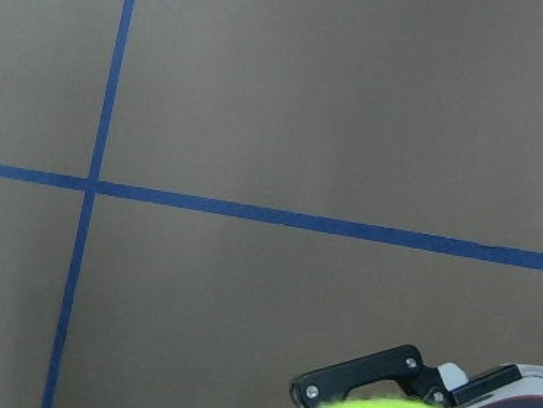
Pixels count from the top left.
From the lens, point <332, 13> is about 0.463 metres away.
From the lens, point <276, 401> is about 0.457 metres away.
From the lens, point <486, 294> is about 0.403 metres away.
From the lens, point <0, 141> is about 0.585 metres away.
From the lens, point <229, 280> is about 0.480 metres away.
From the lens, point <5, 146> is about 0.582 metres away.
